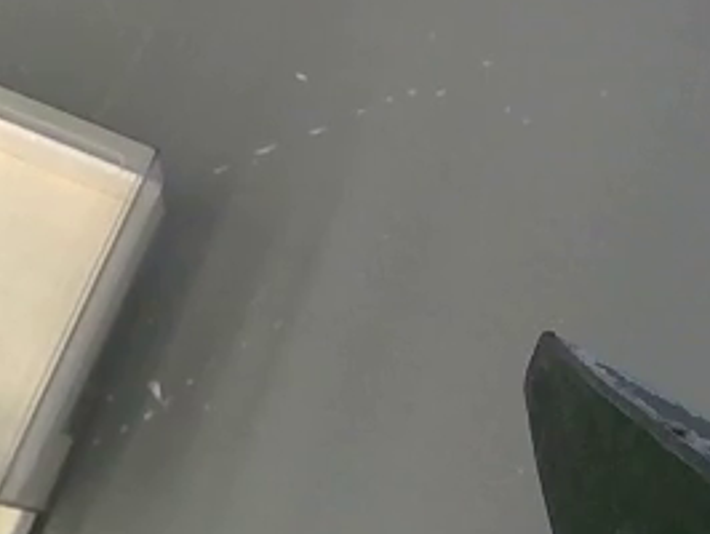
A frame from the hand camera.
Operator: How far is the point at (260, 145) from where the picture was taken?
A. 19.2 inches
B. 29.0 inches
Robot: A
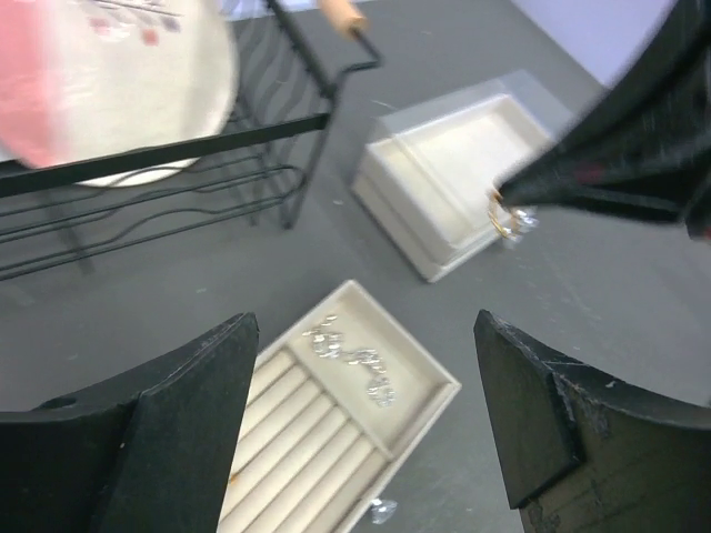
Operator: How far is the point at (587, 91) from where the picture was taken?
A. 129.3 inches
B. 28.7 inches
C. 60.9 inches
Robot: B
